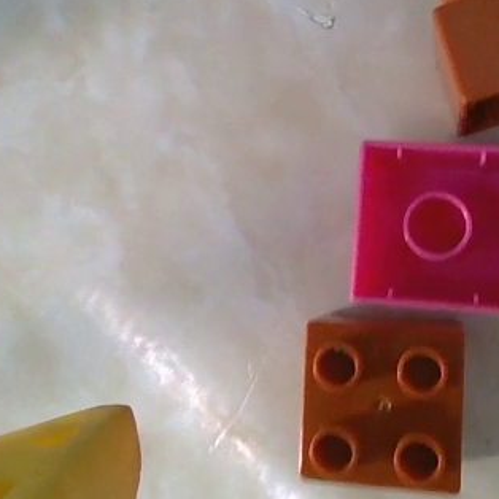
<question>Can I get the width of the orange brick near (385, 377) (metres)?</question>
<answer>approx. 0.030 metres</answer>
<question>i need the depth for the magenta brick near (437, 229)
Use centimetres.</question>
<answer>approx. 12.3 centimetres</answer>
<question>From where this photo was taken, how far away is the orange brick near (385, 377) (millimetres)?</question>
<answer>approx. 122 millimetres</answer>
